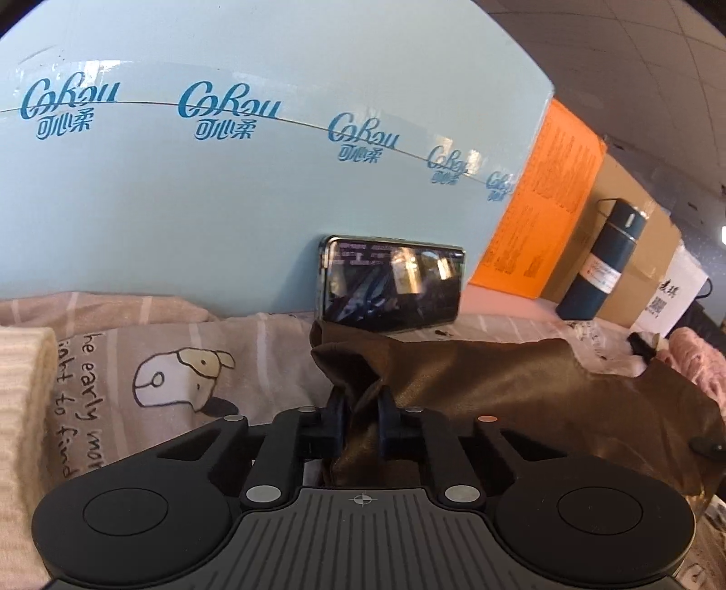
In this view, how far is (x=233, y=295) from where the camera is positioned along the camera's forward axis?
0.203m

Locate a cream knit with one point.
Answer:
[22, 409]

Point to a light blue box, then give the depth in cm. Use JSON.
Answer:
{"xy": [227, 181], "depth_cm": 15.7}

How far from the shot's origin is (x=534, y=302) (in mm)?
474

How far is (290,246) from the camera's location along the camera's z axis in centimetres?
20.5

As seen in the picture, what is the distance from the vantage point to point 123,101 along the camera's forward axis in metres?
0.100

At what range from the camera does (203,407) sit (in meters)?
0.136

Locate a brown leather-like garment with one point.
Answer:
[522, 390]

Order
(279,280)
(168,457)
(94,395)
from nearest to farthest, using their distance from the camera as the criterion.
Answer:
1. (168,457)
2. (94,395)
3. (279,280)

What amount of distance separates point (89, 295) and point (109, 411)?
7.3 centimetres

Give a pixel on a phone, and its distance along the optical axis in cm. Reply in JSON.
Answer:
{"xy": [392, 283], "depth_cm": 25.3}

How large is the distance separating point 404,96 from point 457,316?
0.205 metres

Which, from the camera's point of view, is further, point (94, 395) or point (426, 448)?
point (94, 395)

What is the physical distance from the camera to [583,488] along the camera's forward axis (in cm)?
5.4

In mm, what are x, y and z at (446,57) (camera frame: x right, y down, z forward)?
(55, -170, 175)

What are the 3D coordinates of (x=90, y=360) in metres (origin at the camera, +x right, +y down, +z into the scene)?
(-0.127, 0.022, 0.119)

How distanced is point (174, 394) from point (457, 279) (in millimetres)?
255

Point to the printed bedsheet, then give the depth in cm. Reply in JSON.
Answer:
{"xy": [190, 362], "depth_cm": 14.1}

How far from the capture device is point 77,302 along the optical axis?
133 mm

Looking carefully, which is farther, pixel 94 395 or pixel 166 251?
pixel 166 251

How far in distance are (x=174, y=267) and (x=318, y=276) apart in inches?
3.61

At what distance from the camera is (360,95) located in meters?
0.167
